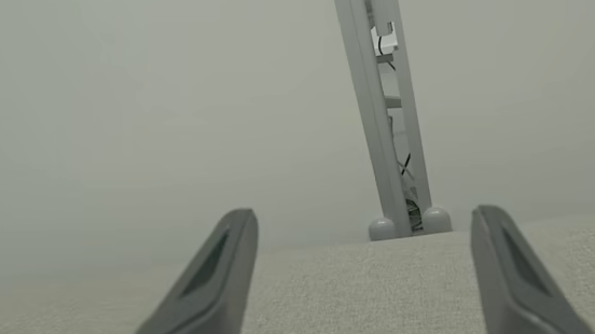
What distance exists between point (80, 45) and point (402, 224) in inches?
19.17

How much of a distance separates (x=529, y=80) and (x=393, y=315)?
0.408m

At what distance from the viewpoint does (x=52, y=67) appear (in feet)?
2.402

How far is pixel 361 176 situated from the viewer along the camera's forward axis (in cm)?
70.8

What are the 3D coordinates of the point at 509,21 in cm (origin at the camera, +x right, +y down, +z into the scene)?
(24.9, -17.2, 59.6)

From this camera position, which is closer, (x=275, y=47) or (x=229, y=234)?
(x=229, y=234)

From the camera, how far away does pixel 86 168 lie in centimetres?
78.3

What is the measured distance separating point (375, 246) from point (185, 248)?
41.7 centimetres

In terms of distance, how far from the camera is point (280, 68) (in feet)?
2.203

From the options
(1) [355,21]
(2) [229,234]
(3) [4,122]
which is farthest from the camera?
(3) [4,122]

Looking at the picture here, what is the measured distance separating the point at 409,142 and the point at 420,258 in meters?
0.298

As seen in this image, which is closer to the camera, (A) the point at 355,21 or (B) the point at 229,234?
(B) the point at 229,234

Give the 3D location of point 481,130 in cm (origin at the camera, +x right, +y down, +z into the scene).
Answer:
(23.4, -4.5, 65.7)

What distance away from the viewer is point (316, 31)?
25.39 inches

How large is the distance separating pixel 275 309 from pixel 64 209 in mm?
543

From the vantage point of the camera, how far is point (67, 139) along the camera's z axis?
0.770 m

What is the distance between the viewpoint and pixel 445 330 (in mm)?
312

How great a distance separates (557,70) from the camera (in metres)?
0.603

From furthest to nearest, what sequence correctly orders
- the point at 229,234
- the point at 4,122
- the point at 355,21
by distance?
the point at 4,122, the point at 355,21, the point at 229,234

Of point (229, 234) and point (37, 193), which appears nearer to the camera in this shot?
point (229, 234)

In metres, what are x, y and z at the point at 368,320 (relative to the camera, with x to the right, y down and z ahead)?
(0.045, 0.097, 0.341)

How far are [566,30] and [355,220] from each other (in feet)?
1.191

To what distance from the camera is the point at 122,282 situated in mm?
511
